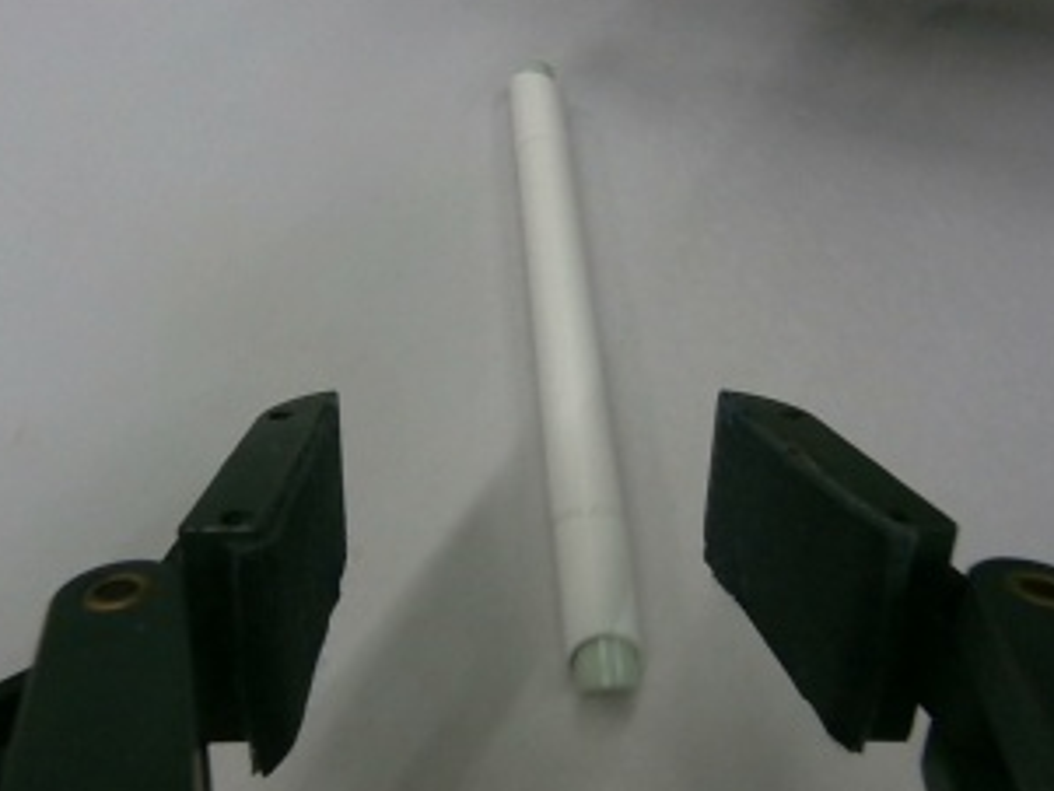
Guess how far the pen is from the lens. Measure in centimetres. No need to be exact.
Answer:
The camera is separated from the pen by 15 cm.
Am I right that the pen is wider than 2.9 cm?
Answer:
no
